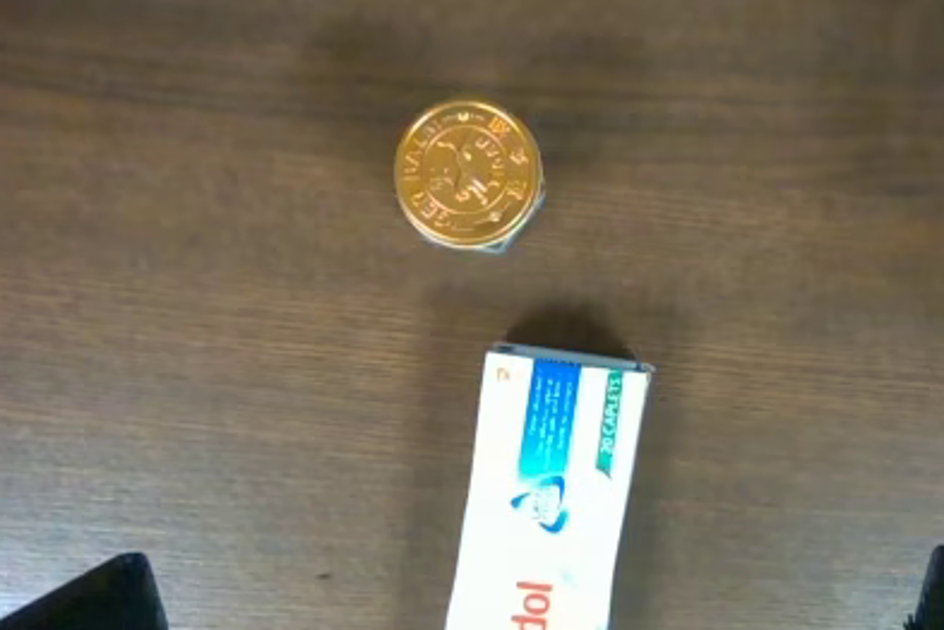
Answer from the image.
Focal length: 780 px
I'm curious how wide the gold-lidded small jar @ <467, 155> is.
(a) 39 mm
(b) 21 mm
a

